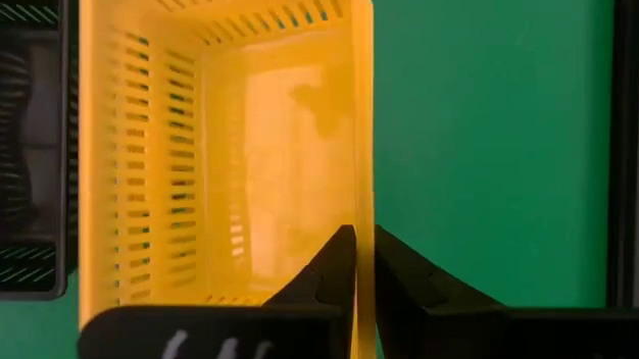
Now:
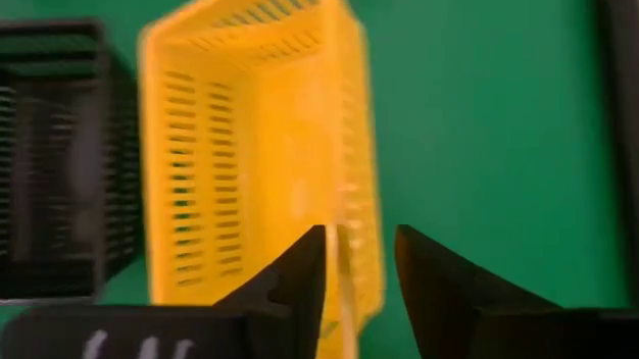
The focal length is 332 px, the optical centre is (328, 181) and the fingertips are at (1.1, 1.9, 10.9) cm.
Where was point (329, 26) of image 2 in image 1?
[352, 3]
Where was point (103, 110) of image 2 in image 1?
[63, 71]
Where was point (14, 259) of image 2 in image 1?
out of view
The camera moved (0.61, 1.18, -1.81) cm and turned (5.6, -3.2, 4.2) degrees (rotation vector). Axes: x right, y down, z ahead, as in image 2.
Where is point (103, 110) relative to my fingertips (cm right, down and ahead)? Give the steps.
Same point in image 1: (63, 71)
Lens distortion: small
Without the rotation = (63, 71) rotated by (-5.6, 3.2, -4.2) degrees = (92, 127)
Parallax in y = 127 - 110 = 17 px
Pixels from centre = 127 - 181 = -54 px
Depth = (focal length × move down - pixels from centre × move ahead) / parallax = (332 × 1.18 - (-54) × (-1.81)) / 17 = (391.76 - 97.74) / 17 = 294.02 / 17 = 17.3 cm
Right of the camera ≈ -11.9 cm
Down from the camera ≈ -3.7 cm
From the fingertips = (right, down, depth) - fingertips = (-11.9, -3.7, 17.3) - (1.1, 1.9, 10.9) = (-13.0, -5.6, 6.4) cm
Between the fingers? no
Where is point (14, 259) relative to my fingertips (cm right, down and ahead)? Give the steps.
Same point in image 1: out of view, so can't triangulate
Estimated depth ≈ 21.9 cm
Right of the camera ≈ -21.0 cm
Down from the camera ≈ 5.2 cm
From the fingertips = (right, down, depth) - fingertips = (-21.0, 5.2, 21.9) - (1.1, 1.9, 10.9) = (-22.1, 3.3, 11.0) cm
Between the fingers? no
